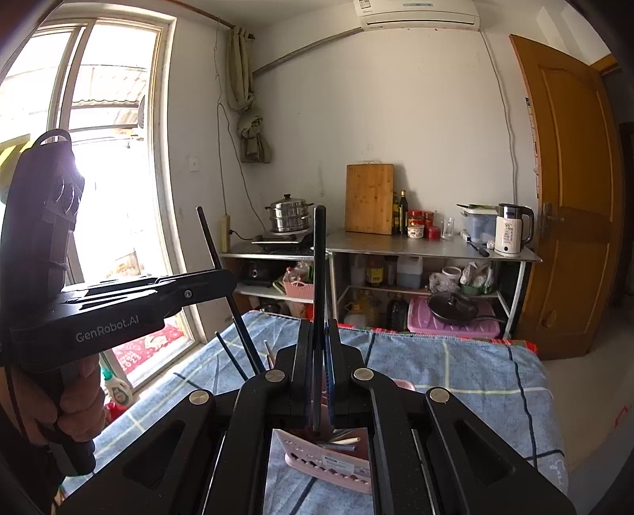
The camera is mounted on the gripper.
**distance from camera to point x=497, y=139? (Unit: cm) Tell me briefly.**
Looks like 103.3 cm.

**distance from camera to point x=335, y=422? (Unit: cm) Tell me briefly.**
Looks like 6.6 cm.

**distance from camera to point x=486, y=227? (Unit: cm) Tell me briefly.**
Looks like 106.5 cm.

